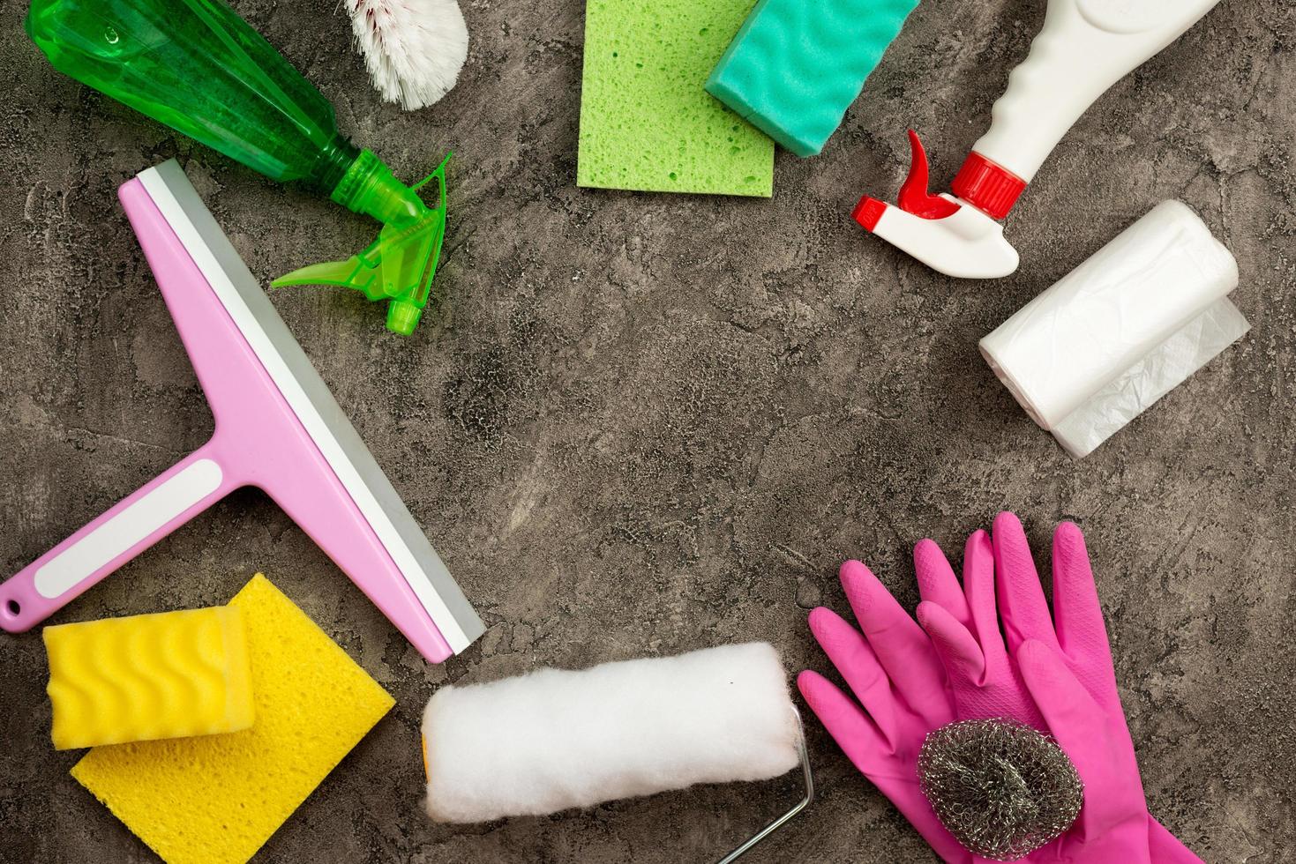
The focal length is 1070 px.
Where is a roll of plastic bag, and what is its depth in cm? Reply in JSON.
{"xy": [1121, 328], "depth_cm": 51.7}
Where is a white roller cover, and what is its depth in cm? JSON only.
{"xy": [607, 733], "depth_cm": 51.6}
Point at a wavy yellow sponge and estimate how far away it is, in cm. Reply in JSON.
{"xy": [148, 676], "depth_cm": 50.0}
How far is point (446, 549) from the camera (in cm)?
55.1
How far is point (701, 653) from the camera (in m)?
0.541
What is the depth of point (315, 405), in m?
0.526
